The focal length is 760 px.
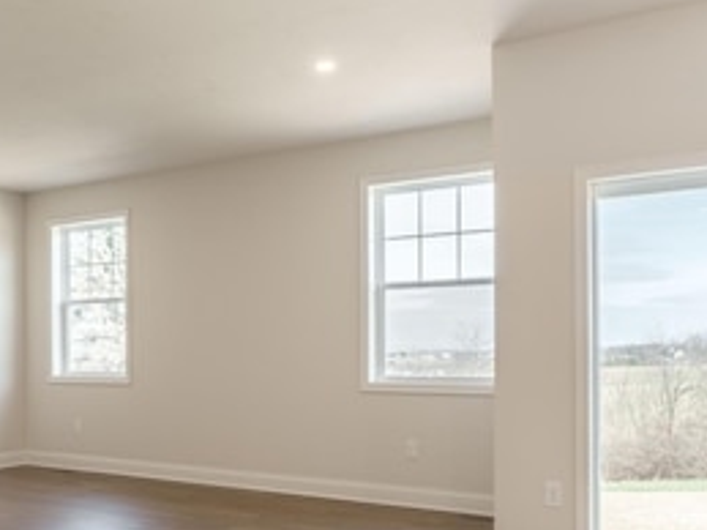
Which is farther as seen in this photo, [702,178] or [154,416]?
[154,416]

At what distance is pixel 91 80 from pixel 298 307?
2.36 meters

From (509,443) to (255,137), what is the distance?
3037 millimetres

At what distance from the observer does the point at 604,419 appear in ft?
13.1

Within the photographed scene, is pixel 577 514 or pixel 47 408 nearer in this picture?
pixel 577 514

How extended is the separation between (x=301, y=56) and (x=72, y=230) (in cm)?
398

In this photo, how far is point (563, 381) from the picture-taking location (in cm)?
396

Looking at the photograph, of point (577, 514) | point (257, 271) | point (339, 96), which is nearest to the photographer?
point (577, 514)

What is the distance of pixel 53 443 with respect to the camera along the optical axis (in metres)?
7.04

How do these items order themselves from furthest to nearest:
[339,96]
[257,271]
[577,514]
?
[257,271] > [339,96] > [577,514]

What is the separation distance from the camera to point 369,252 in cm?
581

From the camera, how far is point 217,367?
6293 mm

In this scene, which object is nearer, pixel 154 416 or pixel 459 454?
pixel 459 454

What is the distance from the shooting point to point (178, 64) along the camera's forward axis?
432 cm

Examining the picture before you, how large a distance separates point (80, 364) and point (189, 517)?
2873 millimetres

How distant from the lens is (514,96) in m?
4.24

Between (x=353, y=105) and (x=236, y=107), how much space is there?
2.49 ft

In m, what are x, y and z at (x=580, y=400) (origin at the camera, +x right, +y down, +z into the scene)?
(1.08, 0.69, 3.91)

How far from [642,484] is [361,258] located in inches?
102

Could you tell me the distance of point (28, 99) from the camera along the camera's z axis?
4.75 meters

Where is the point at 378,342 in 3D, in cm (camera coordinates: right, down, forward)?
(15, 60, 578)

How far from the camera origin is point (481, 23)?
404 cm

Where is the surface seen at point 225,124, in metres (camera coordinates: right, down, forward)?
(-0.93, -0.96, 5.48)
